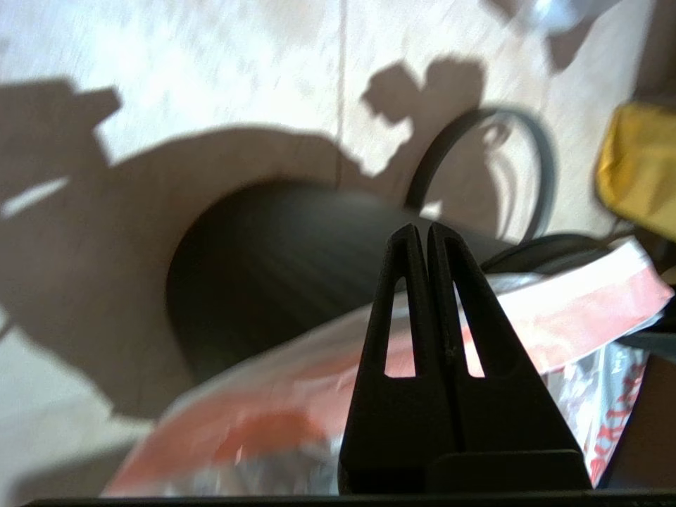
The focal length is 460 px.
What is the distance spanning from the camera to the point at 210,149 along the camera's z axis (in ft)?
1.163

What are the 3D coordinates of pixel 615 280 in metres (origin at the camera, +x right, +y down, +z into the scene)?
(0.133, 0.013, 0.207)

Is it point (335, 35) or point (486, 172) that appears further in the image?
point (486, 172)

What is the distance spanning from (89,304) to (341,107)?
0.817 feet

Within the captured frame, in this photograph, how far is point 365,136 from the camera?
42.0 cm

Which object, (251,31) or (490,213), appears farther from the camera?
(490,213)

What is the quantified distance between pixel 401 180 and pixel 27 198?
30.4cm

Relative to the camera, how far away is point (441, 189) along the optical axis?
493 millimetres

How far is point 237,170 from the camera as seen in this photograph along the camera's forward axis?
370mm

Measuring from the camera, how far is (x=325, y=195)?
0.373m

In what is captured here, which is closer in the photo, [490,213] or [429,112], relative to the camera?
[429,112]

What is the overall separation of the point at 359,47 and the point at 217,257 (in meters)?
0.212

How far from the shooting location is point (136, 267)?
35.6 centimetres

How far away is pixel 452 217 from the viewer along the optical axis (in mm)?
521

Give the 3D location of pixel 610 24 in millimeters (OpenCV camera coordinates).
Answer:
(342, -288, 545)

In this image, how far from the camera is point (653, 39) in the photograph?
0.606 m

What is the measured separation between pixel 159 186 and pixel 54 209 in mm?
65
